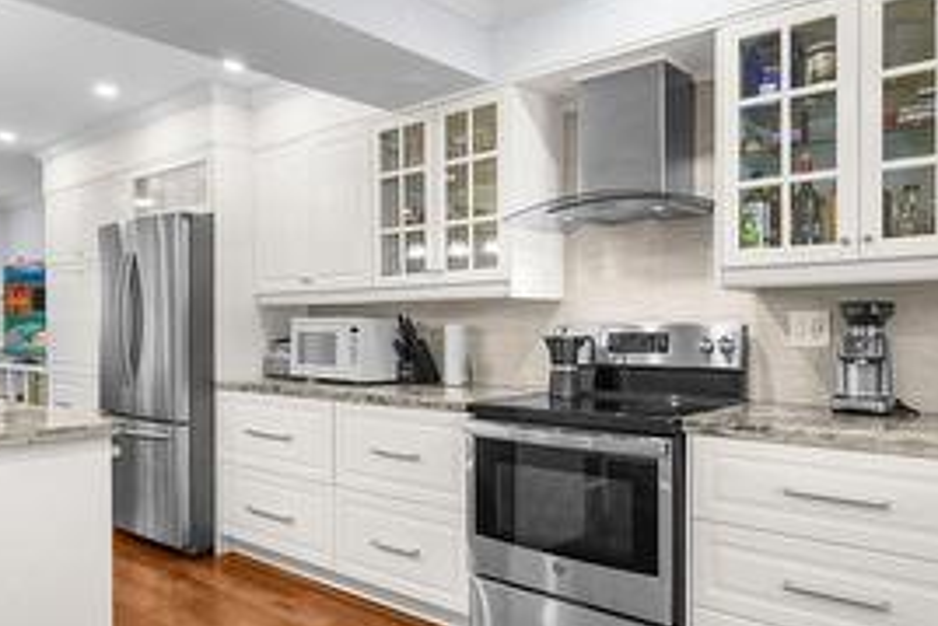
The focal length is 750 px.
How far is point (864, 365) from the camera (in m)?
2.301
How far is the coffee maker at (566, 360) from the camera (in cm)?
284.8
